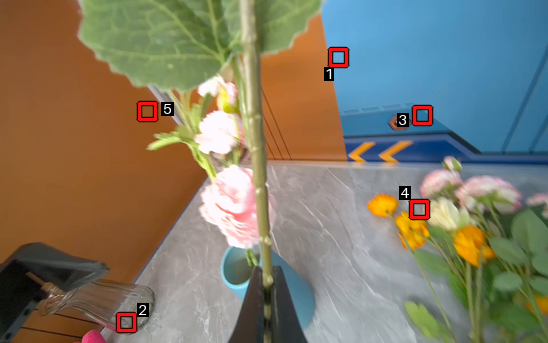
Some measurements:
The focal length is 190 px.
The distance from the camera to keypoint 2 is twenty-one inches.
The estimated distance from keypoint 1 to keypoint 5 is twenty-six inches.
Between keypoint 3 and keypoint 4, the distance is eight inches.
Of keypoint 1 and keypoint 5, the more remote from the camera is keypoint 5.
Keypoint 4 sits seventeen inches from the camera.
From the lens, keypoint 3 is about seventeen inches away.
